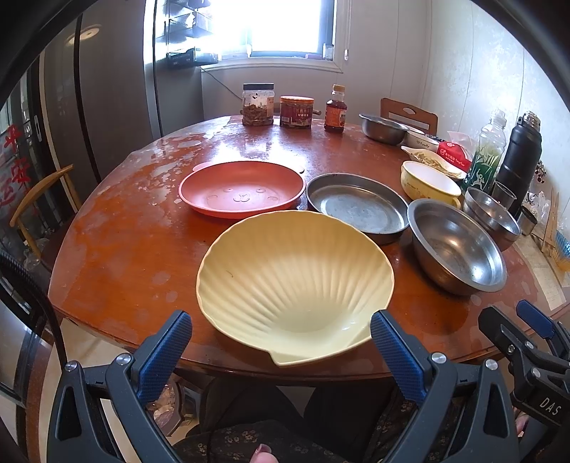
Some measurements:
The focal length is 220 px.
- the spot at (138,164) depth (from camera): 0.379 meters.
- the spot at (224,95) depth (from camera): 1.166 meters.
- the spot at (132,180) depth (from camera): 0.324 meters.
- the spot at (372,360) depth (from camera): 0.138 meters.
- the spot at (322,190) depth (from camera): 0.291 meters.
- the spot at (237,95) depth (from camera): 1.173 meters.
